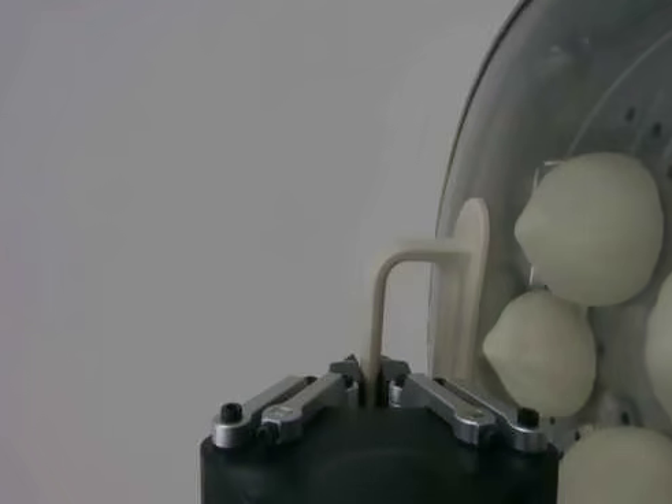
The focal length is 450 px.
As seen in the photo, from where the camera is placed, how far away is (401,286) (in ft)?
1.66

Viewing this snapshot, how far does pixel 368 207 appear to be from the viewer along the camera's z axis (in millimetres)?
484

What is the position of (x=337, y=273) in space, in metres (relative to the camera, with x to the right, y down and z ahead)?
(0.002, 0.023, 0.495)

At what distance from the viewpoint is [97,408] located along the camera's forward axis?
0.50 meters

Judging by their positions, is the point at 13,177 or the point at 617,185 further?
the point at 13,177

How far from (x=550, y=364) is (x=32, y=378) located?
1.733 ft

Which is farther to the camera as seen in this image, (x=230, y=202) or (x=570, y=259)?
(x=230, y=202)

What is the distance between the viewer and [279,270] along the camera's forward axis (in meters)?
0.49

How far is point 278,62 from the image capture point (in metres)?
0.47

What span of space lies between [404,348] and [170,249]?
0.28 metres

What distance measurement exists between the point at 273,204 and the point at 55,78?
9.99 inches

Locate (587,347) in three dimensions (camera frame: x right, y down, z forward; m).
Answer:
(0.134, 0.050, 0.233)

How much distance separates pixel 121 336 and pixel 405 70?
42.0 cm

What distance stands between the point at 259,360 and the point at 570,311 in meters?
0.35

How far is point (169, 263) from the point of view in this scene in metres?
0.49

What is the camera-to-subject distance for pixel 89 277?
48.9cm

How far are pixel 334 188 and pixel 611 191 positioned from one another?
1.023 feet

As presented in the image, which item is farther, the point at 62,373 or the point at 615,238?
the point at 62,373

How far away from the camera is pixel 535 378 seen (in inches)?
9.19

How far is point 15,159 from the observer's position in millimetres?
476

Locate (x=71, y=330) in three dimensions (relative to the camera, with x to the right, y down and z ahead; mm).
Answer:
(-288, 86, 496)
